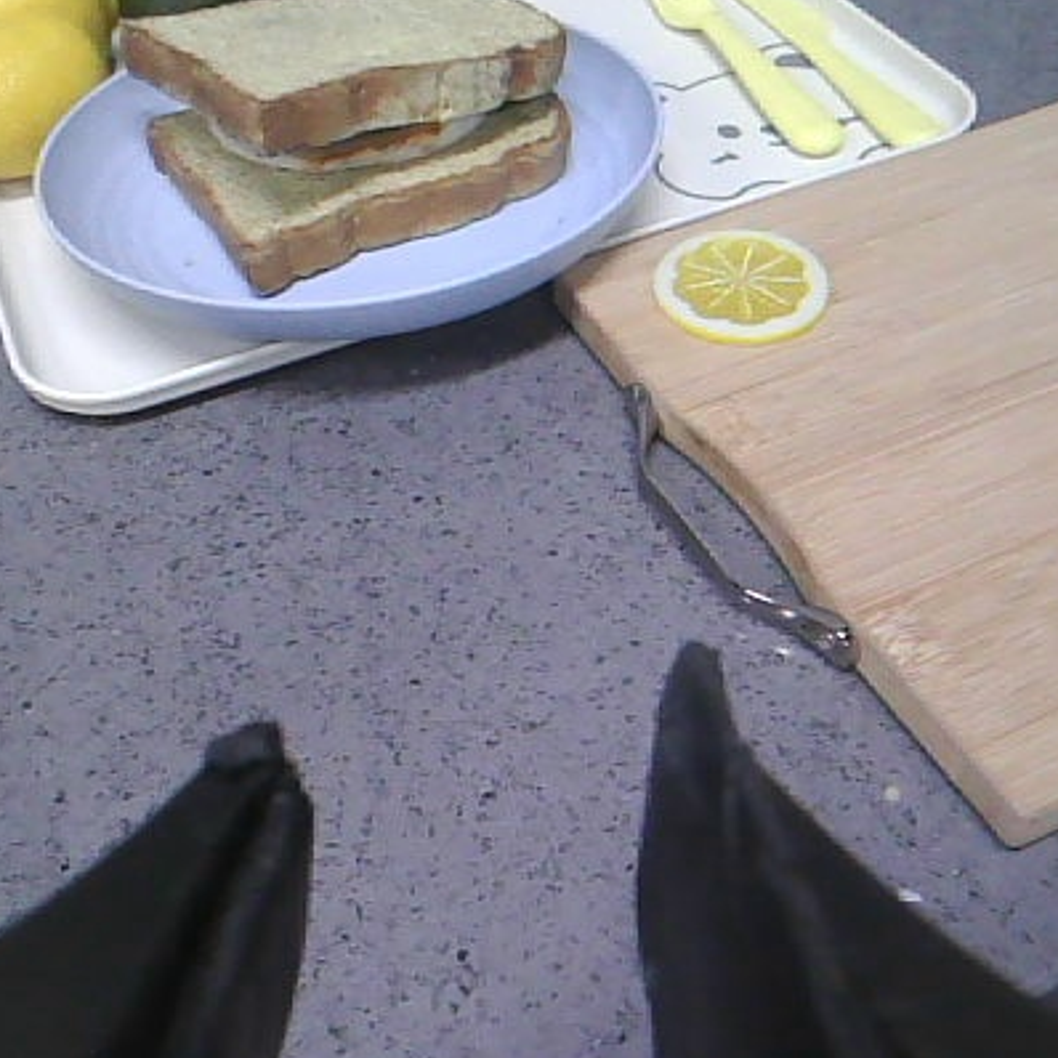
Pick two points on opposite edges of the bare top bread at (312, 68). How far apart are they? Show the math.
Physical size ≈ 14.1 cm
Edges: (167, 92), (563, 28)
Size in the image = √((563 - 167)² + (92 - 28)²) = 401 px
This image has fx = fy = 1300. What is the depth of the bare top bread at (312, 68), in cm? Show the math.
Depth = focal length · physical size / size in the image = 1300 · 14.1 / 401 = 45.7 cm
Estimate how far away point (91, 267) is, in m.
0.414
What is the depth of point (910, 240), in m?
0.448
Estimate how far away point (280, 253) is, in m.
0.435
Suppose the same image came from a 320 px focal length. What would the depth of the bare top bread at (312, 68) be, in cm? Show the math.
Depth = focal length · physical size / size in the image = 320 · 14.1 / 401 = 11.3 cm
